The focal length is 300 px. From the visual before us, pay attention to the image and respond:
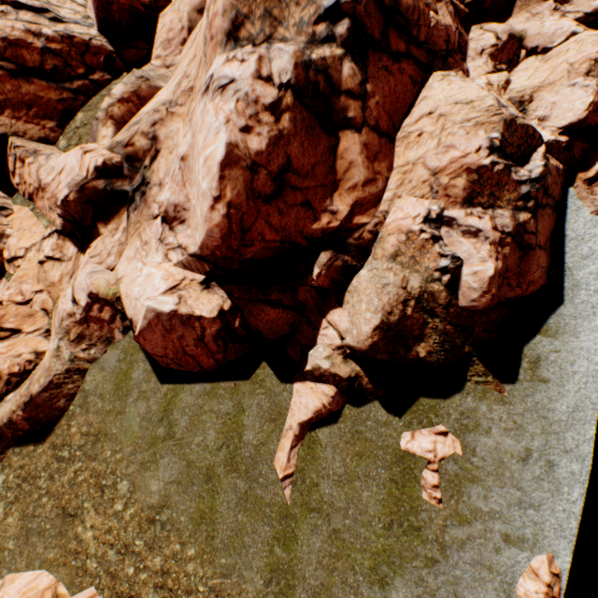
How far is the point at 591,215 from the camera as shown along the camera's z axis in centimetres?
1003

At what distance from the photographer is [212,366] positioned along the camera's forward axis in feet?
39.9

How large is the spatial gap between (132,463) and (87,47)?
28.6 meters

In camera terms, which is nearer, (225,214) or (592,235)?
(225,214)

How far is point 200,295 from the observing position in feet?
37.9

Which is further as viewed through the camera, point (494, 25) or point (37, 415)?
point (37, 415)

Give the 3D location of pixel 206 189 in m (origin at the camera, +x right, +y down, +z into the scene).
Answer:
(-2.90, -3.45, 9.41)

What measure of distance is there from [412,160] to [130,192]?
13971 millimetres

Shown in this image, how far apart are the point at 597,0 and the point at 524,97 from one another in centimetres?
423

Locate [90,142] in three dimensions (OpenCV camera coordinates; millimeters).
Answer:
(-12234, -9168, 17516)

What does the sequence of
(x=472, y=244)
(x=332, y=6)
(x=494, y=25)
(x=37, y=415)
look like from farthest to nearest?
(x=37, y=415)
(x=494, y=25)
(x=332, y=6)
(x=472, y=244)

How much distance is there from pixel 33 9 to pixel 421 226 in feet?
107

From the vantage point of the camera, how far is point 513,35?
11609 mm

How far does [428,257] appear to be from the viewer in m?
9.01

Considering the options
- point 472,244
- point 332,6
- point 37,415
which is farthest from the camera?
point 37,415

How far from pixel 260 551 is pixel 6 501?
13.0 m

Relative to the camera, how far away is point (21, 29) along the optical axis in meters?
21.3

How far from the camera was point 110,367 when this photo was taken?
560 inches

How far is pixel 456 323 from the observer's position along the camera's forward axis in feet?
29.7

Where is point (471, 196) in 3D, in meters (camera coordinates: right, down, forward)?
(5.00, -2.97, 8.67)

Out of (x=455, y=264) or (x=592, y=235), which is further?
(x=592, y=235)

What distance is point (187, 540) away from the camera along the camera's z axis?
421 inches

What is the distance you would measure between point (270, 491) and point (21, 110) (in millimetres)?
30338
